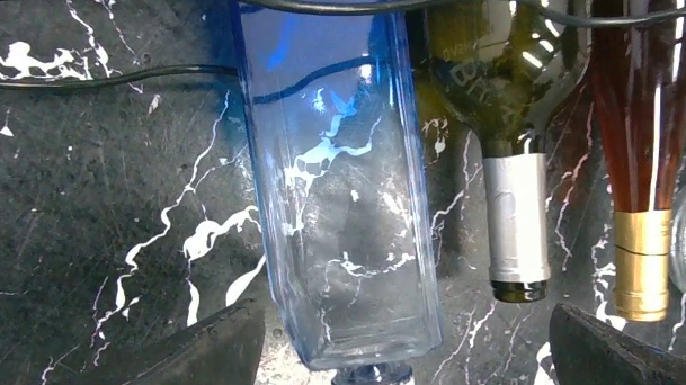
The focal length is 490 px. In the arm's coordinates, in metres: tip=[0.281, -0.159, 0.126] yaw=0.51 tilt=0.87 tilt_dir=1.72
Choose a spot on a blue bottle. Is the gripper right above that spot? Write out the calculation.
Blue bottle: at (323, 64)
Going straight down, the gripper lands at: (376, 299)
Error right in the picture ≈ -0.018 m
Error up in the picture ≈ 0.080 m
Picture right, in the arm's axes = (cos(yaw), sin(yaw)) = (cos(0.51), sin(0.51)) = (0.873, 0.488)
Picture up, in the arm's axes = (-sin(yaw), cos(yaw)) = (-0.488, 0.873)
Move = error right × picture right + error up × picture up = -0.018 × (0.873, 0.488) + 0.080 × (-0.488, 0.873) = (-0.055, 0.061) m
New position = tip + move = (0.281, -0.159) + (-0.055, 0.061) = (0.226, -0.098) m
Distance to move = √((-0.055)² + 0.061²) = 0.082 m
Lined up (within 0.02 m)? 0.082 ≥ 0.02, so no
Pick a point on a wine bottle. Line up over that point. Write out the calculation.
Wine bottle: at (644, 59)
Going straight down, the gripper lands at: (376, 299)
Error right in the picture ≈ 0.146 m
Error up in the picture ≈ 0.108 m
Picture right, in the arm's axes = (cos(yaw), sin(yaw)) = (cos(0.51), sin(0.51)) = (0.873, 0.488)
Picture up, in the arm's axes = (-sin(yaw), cos(yaw)) = (-0.488, 0.873)
Move = error right × picture right + error up × picture up = 0.146 × (0.873, 0.488) + 0.108 × (-0.488, 0.873) = (0.075, 0.166) m
New position = tip + move = (0.281, -0.159) + (0.075, 0.166) = (0.356, 0.007) m
Distance to move = √(0.075² + 0.166²) = 0.182 m
Lined up before the move (within 0.02 m)? 0.182 ≥ 0.02, so no
